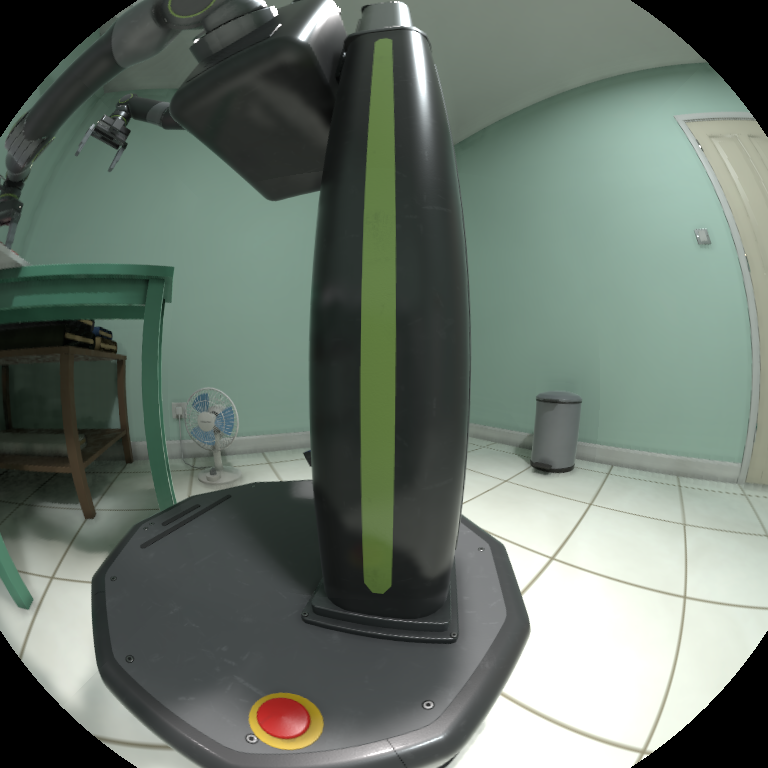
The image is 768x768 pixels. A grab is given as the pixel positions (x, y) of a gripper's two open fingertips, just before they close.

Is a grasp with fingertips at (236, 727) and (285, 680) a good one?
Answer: No

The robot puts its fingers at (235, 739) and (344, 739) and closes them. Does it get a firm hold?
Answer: No

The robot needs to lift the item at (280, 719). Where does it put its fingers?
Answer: [[247, 737], [322, 702]]

